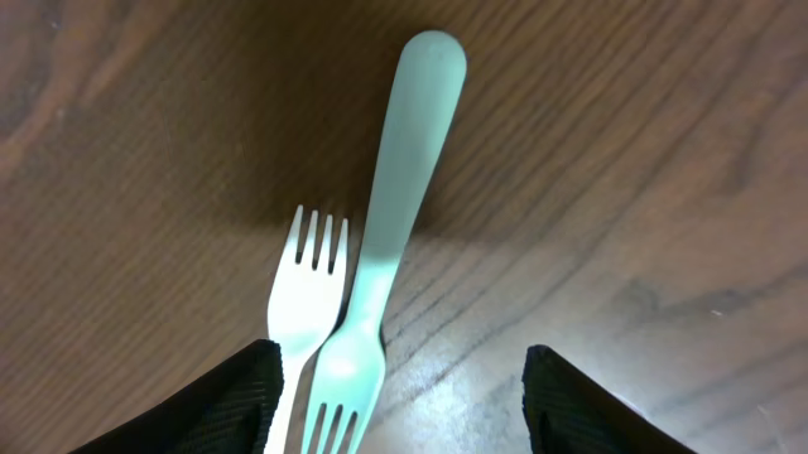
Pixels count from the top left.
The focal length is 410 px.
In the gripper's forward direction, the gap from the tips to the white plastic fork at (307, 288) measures fifty-seven millimetres.
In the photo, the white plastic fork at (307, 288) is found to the left of the gripper.
